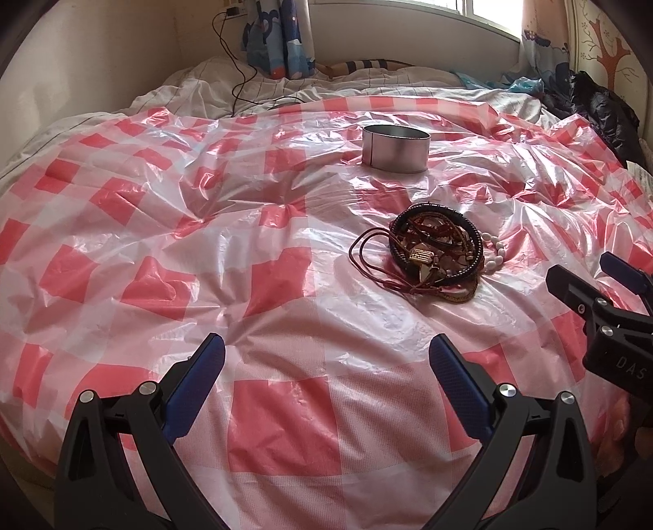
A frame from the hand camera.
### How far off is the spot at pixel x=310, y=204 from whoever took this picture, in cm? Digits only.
27

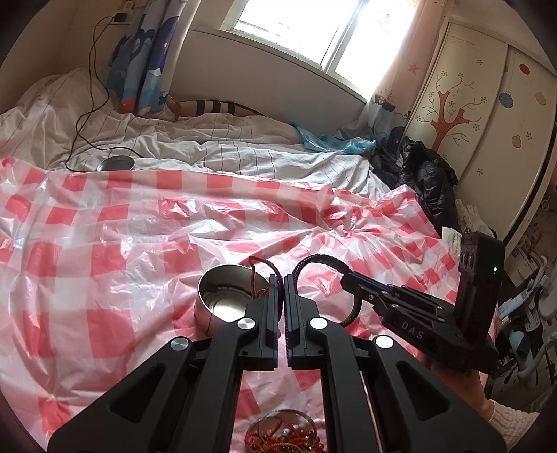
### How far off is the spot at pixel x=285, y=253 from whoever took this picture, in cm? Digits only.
41

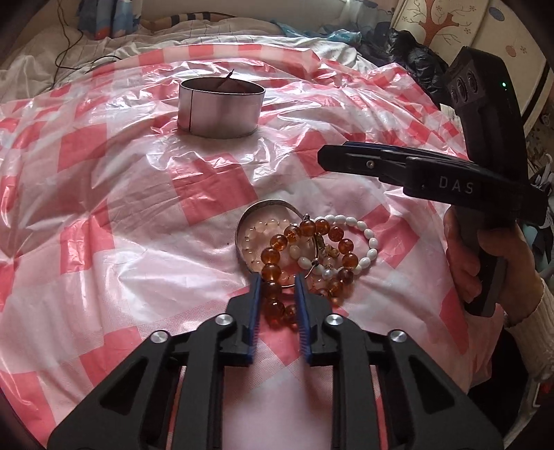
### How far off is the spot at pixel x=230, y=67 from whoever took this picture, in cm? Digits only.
33

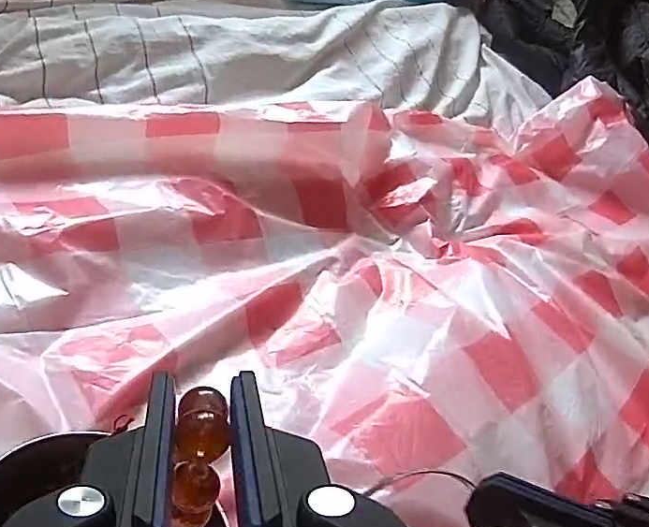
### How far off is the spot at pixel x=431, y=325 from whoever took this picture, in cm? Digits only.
39

